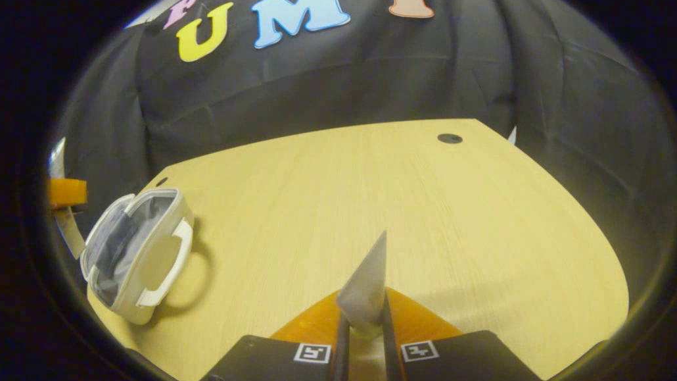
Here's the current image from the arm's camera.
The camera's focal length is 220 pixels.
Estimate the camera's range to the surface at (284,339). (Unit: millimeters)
about 77 mm
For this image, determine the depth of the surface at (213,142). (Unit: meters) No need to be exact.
about 0.83 m
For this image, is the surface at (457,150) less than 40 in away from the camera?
yes
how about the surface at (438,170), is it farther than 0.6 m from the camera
no
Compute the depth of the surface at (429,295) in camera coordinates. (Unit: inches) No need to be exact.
about 7 in
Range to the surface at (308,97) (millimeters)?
about 691 mm
